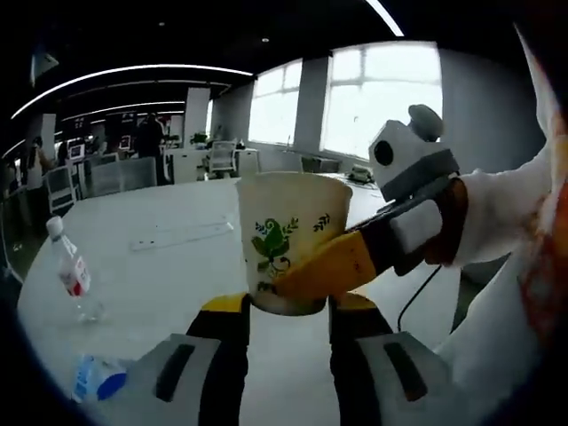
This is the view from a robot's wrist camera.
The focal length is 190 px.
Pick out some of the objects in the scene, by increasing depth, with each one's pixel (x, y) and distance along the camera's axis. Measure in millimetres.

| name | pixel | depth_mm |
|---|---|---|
| office chair | [140, 173] | 792 |
| office chair | [222, 159] | 3068 |
| green potted plant | [200, 137] | 3102 |

